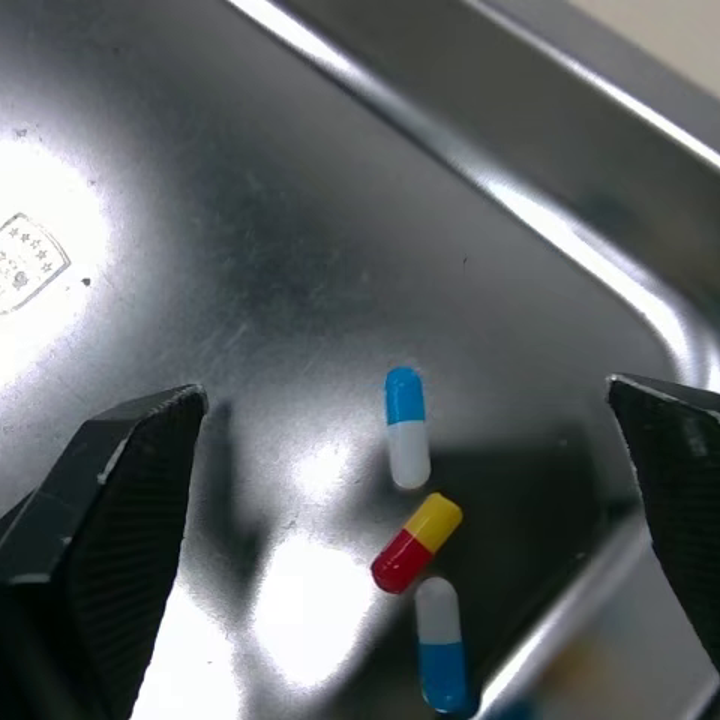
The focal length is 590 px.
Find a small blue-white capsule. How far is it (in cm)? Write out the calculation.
Location: (408, 453)
Edge pixels: (401, 367), (412, 488)
Size in the image = sqrt((412 - 401)**2 + (488 - 367)**2) = 121 px
Physical size ~ 2.3 cm
Distance = focal length * physical size / size in the image = 590 * 2.3 / 121 = 11.2 cm
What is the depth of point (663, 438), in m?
0.083
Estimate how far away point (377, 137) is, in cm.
12.9
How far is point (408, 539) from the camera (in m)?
0.100
